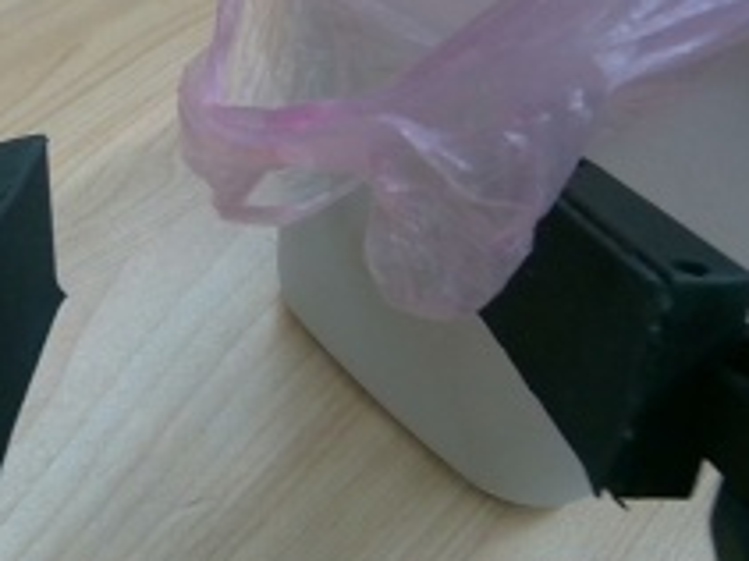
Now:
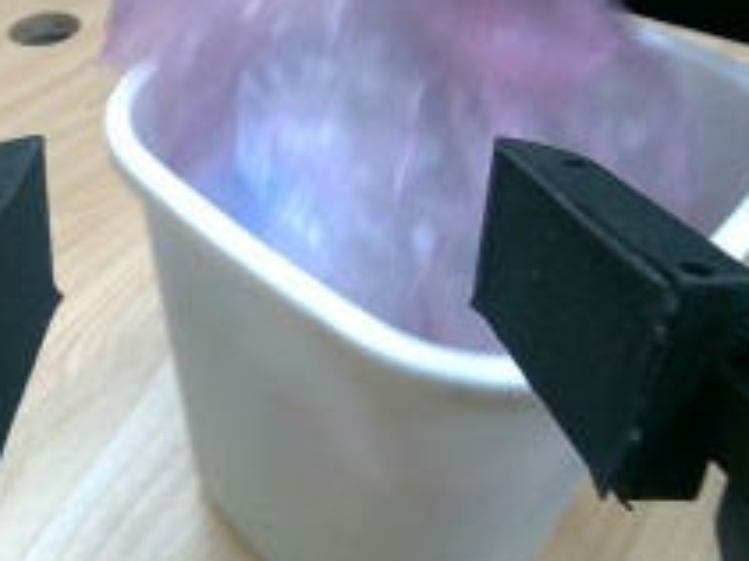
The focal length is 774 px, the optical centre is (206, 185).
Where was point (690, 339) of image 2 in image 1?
on the gripper
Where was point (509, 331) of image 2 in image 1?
on the gripper
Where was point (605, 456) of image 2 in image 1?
on the gripper
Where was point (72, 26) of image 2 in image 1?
out of view
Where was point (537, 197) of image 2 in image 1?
on the gripper
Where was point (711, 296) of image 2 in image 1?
on the gripper
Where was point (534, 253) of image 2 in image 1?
on the gripper
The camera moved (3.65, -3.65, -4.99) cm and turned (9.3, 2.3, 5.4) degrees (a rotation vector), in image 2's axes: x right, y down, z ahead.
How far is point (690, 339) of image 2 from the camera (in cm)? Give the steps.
In image 1: it moves with the camera, so can't triangulate
Depth by eye ≈ 7.0 cm
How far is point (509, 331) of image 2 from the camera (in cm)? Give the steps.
In image 1: it moves with the camera, so can't triangulate
Depth by eye ≈ 9.8 cm
